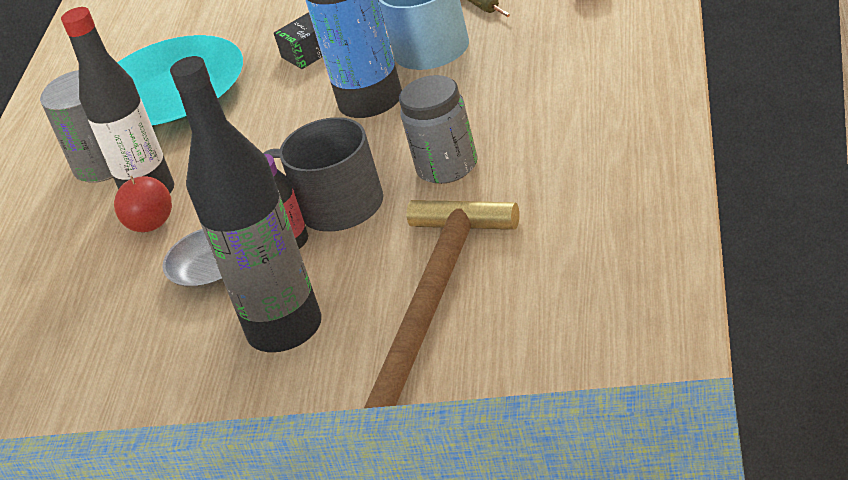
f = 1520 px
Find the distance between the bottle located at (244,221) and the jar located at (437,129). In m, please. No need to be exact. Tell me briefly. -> They're about 0.3 metres apart.
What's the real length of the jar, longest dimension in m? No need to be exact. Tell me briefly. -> I make the jar about 0.1 metres.
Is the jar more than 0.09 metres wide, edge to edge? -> No.
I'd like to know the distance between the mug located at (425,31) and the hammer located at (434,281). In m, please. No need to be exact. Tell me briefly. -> Close to 0.4 metres.
